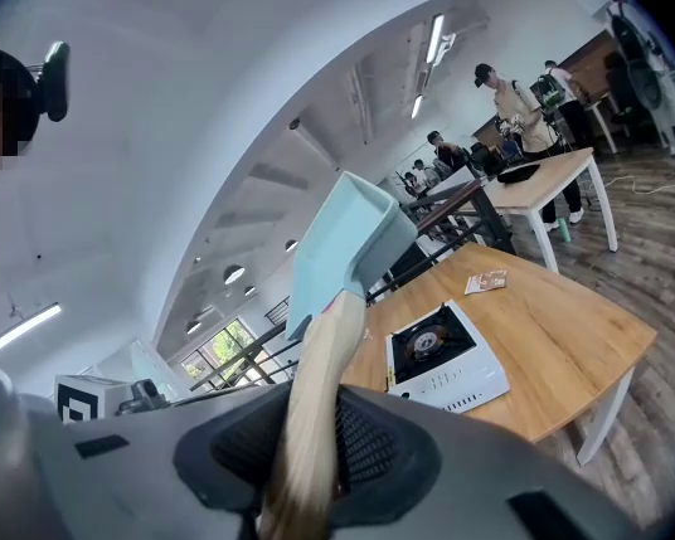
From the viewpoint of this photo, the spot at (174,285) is 6 feet away.
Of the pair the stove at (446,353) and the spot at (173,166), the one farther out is the spot at (173,166).
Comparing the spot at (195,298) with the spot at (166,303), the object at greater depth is the spot at (195,298).
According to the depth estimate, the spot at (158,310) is 6 feet from the camera.
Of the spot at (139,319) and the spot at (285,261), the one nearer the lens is the spot at (139,319).
